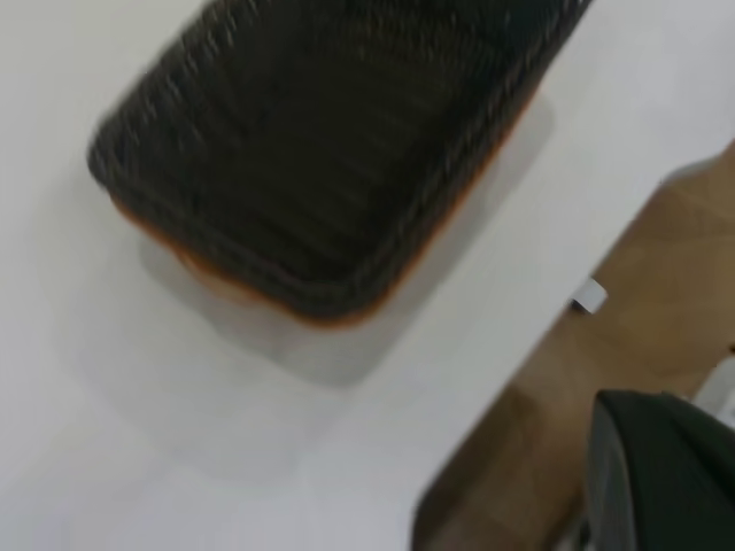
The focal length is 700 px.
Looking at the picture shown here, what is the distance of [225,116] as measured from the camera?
0.507 metres

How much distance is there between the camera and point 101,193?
53.9 centimetres

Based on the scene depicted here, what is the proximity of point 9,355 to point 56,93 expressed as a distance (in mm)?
222

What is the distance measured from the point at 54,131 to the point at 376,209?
27.7 centimetres

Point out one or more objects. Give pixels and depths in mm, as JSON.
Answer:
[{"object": "plain white table", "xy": [207, 436], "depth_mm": 465}, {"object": "very dark woven wicker basket", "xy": [322, 149], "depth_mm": 503}, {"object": "brown wooden floor", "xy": [643, 344], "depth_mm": 1335}, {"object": "orange-tan wicker basket", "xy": [213, 266], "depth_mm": 408}]

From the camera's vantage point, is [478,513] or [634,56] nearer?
[634,56]

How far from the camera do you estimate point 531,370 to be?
1.310 metres

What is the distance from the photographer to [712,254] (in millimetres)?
1408

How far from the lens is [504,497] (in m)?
1.225

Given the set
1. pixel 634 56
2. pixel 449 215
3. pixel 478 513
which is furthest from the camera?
pixel 478 513

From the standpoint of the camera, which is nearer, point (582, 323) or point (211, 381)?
point (211, 381)

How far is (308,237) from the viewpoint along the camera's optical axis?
472 millimetres

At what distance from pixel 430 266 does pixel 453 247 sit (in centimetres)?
2.4

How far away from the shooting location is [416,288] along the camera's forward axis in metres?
0.506

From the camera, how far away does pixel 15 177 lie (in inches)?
21.49

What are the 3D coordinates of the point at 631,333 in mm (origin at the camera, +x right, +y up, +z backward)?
(485, -94, -1342)

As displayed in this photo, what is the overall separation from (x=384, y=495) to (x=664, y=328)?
1.053 meters

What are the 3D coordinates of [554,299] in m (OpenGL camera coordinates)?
(0.127, -0.011, -0.502)
